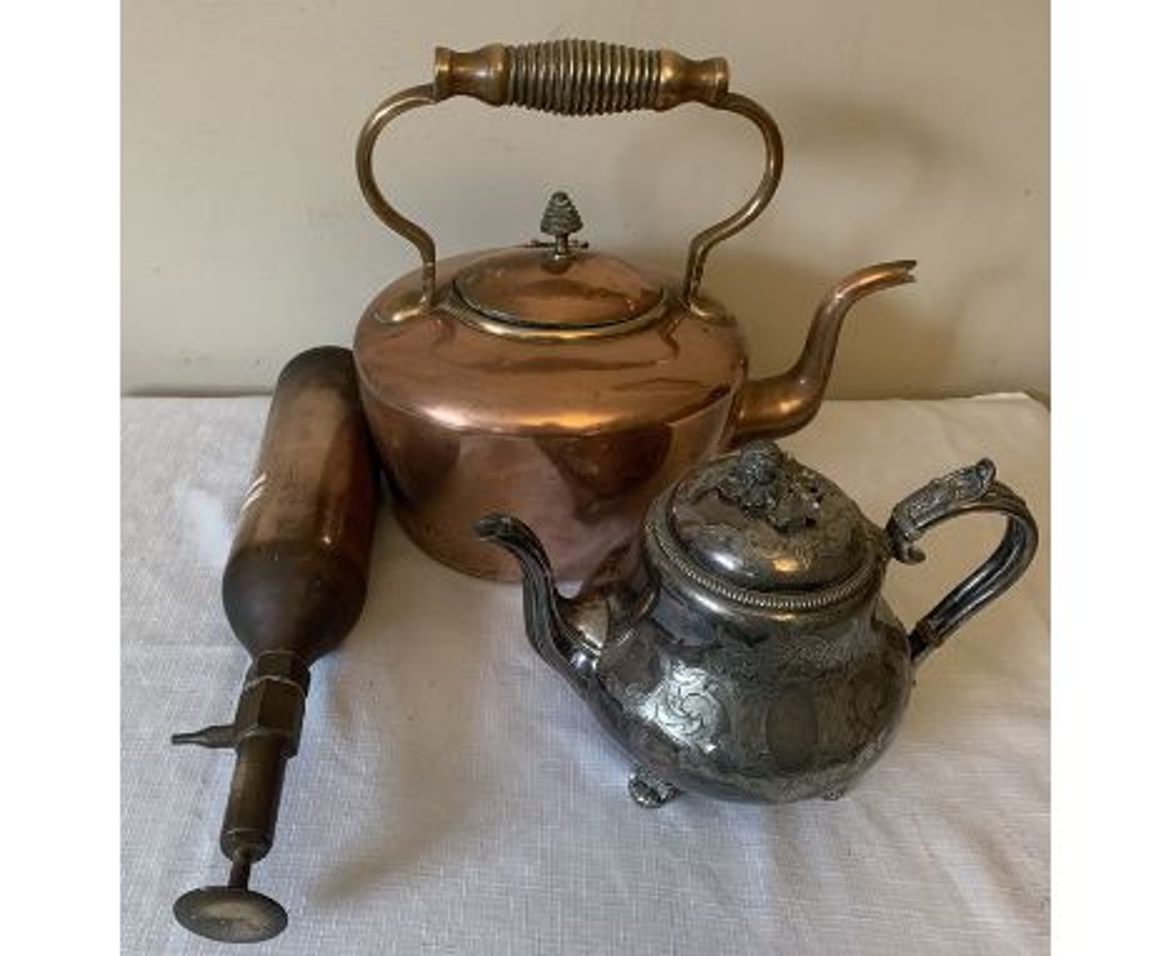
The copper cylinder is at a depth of 796mm.
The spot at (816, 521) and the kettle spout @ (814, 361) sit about 215mm from each other.
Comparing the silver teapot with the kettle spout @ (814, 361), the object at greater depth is the kettle spout.
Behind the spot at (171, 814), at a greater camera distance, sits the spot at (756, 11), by 144mm.
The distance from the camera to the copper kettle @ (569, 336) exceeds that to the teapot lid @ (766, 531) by 125mm.
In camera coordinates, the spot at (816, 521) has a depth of 663mm.
